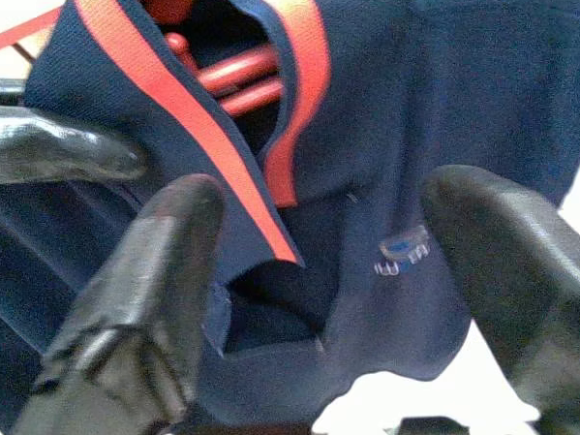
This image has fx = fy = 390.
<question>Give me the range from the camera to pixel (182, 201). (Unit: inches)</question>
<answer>Close to 3.0 in.</answer>
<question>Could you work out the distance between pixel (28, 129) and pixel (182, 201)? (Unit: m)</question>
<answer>0.063 m or so.</answer>
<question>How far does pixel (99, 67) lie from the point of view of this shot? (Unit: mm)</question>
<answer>115 mm from the camera.</answer>
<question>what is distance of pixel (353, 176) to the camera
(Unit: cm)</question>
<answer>Maybe 15.9 cm.</answer>
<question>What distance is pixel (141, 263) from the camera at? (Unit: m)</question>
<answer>Somewhere near 0.061 m.</answer>
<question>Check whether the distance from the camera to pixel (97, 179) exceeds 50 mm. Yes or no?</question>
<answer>Yes.</answer>
